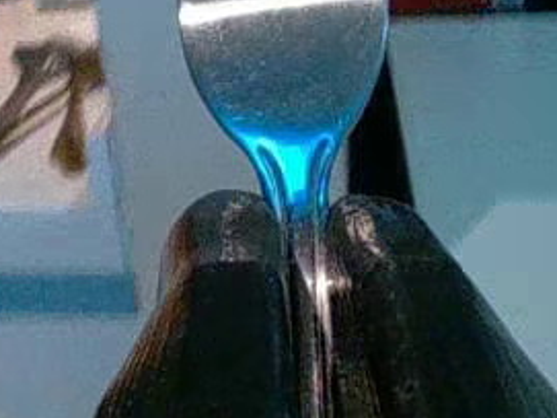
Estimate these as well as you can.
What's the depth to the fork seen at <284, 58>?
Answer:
Roughly 11.3 cm
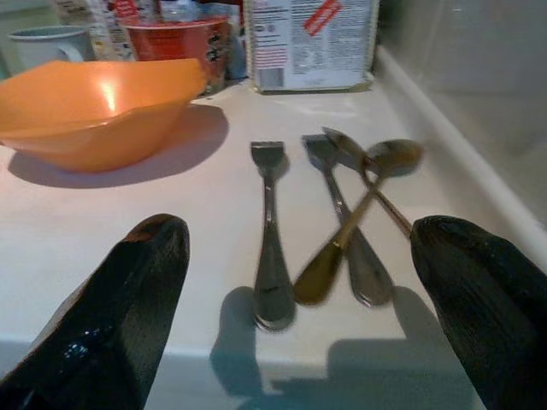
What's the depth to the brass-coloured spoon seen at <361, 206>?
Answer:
Roughly 21.8 cm
